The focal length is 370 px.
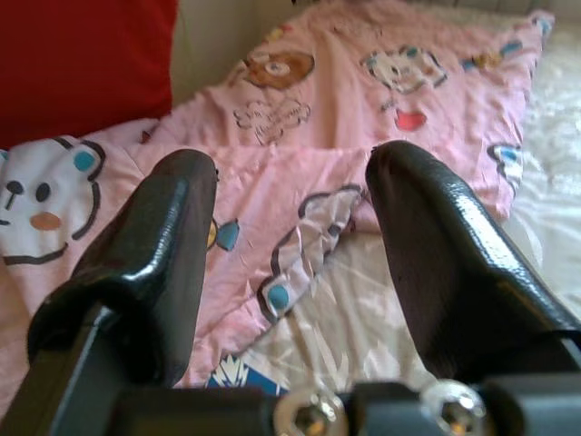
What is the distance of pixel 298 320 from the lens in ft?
1.370

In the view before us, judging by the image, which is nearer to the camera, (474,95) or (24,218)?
(24,218)

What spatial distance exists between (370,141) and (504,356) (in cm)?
58.1

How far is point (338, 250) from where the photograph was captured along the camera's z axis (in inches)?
18.90

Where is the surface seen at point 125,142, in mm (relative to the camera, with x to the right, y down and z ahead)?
(-271, -122, 604)

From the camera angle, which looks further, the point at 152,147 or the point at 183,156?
the point at 152,147

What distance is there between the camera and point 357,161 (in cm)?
49.4

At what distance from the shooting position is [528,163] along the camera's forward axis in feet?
2.025

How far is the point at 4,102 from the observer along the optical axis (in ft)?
1.545

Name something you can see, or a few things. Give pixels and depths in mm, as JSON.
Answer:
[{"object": "book", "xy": [238, 373], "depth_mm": 369}]

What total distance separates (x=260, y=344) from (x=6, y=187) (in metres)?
0.352

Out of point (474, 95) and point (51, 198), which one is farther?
point (474, 95)

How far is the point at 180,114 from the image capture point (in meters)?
0.670

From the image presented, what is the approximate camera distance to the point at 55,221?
44.0cm

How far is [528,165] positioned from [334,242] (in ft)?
1.340

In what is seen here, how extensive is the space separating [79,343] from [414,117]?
0.711m

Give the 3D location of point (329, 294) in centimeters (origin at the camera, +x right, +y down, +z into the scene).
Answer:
(5.2, 9.7, 43.8)

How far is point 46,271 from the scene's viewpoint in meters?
0.408
